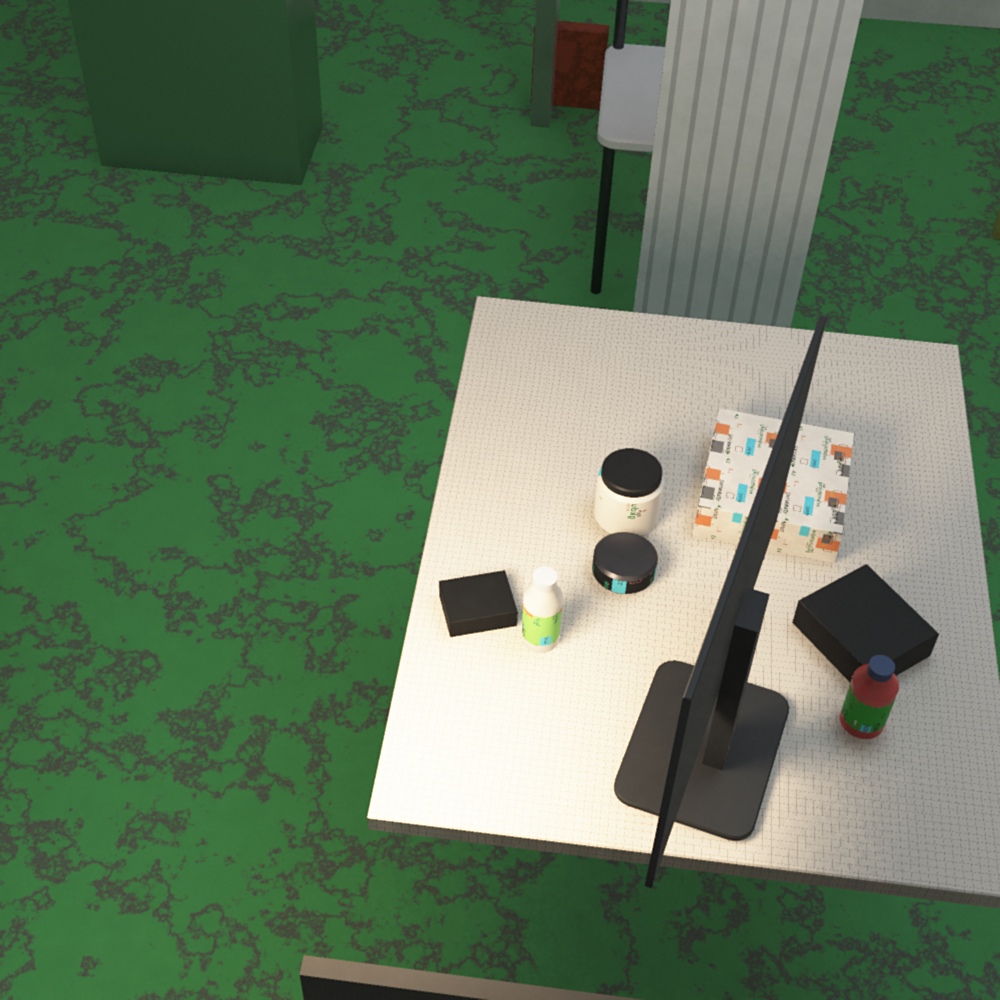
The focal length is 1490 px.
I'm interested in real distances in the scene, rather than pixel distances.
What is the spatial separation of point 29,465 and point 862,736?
2.128 meters

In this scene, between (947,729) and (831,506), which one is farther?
(831,506)

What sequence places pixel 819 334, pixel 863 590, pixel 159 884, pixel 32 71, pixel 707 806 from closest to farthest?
pixel 819 334, pixel 707 806, pixel 863 590, pixel 159 884, pixel 32 71

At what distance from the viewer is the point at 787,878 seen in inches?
67.33

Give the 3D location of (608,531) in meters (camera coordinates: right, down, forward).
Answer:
(0.147, 0.043, 2.022)

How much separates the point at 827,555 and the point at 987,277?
2110 mm

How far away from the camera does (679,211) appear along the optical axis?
10.035 ft

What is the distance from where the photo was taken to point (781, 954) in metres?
2.572

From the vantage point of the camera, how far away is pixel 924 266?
3857 mm

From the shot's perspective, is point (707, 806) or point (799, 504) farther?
point (799, 504)

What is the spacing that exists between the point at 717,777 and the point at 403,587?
1.416 meters

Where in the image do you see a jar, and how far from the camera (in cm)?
[629, 491], 195.7 cm

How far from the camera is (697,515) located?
2001 millimetres

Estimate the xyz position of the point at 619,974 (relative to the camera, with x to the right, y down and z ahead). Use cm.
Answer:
(20.3, 80.7, 254.0)

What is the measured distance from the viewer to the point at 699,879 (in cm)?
266.4

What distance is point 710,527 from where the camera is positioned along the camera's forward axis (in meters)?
2.012

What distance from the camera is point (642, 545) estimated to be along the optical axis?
1971 mm

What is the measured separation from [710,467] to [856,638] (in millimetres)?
320

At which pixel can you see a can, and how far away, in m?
[624,562], 1.950 m
